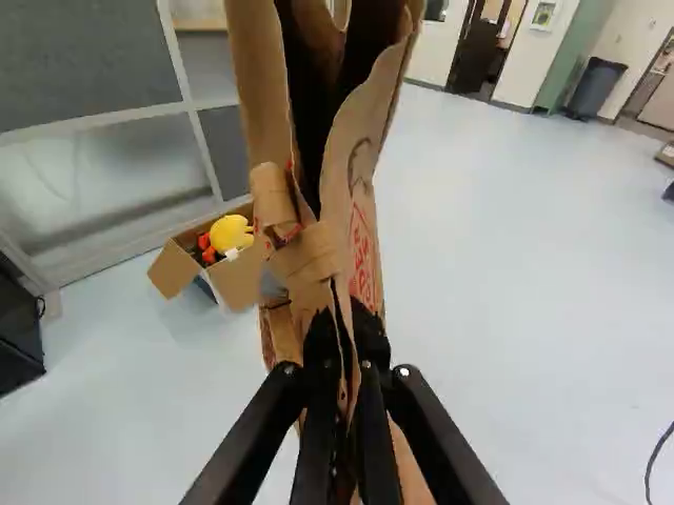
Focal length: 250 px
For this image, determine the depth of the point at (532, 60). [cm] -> 396.7 cm
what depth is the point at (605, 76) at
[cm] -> 384.3 cm
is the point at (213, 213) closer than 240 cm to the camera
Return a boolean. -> True
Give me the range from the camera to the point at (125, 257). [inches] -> 52.2 in
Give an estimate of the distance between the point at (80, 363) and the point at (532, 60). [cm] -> 624.4 cm
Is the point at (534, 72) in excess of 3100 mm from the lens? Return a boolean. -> True
